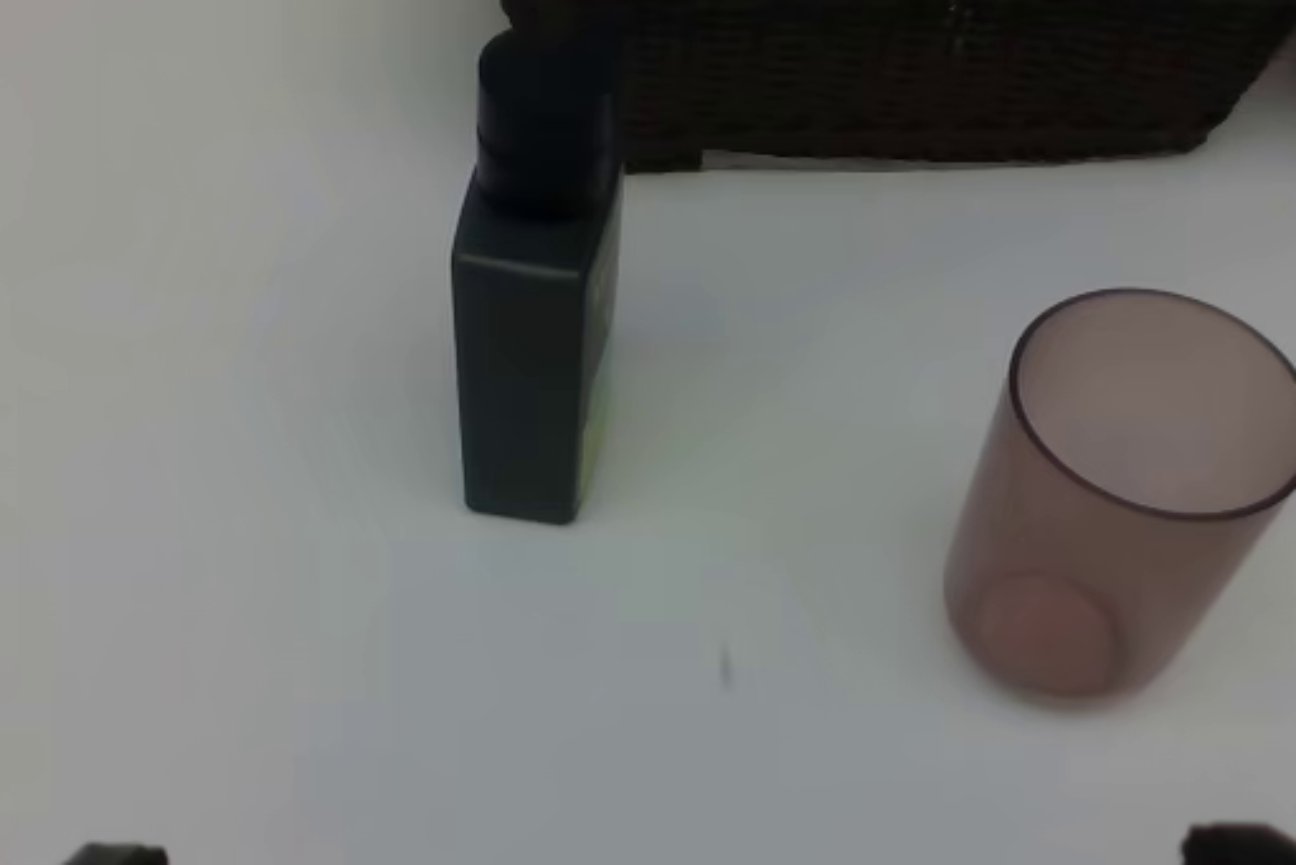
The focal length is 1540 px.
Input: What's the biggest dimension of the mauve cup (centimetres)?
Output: 10.7 centimetres
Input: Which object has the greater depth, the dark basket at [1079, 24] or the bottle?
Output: the dark basket
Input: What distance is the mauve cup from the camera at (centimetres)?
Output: 39.9 centimetres
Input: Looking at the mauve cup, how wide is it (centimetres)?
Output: 6.6 centimetres
